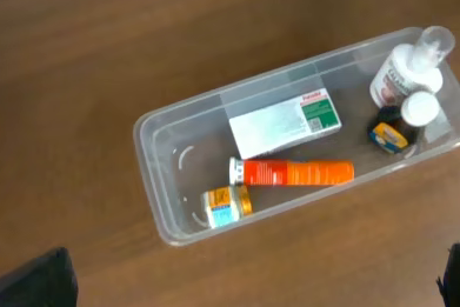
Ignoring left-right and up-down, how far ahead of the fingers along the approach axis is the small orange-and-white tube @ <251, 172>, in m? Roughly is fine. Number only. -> 0.29
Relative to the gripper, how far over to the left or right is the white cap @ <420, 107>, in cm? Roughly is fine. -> 15 to the right
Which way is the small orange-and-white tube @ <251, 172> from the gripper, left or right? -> left
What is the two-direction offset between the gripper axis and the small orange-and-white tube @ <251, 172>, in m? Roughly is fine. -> 0.01 to the left; 0.16 down
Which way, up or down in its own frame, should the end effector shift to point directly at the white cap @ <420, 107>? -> down
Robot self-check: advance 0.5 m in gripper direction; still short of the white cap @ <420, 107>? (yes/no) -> No.
